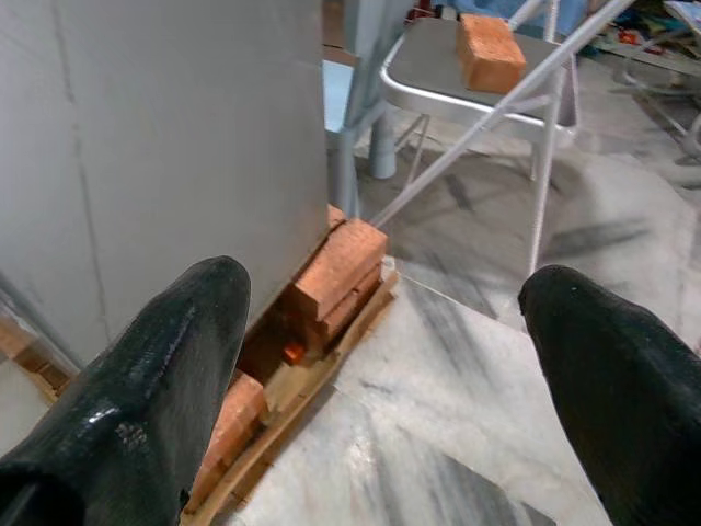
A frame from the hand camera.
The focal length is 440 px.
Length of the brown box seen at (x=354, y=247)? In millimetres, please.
216 millimetres
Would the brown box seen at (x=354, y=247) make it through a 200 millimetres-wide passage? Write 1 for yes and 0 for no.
1
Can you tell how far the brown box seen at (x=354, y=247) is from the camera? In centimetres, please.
82.8 centimetres
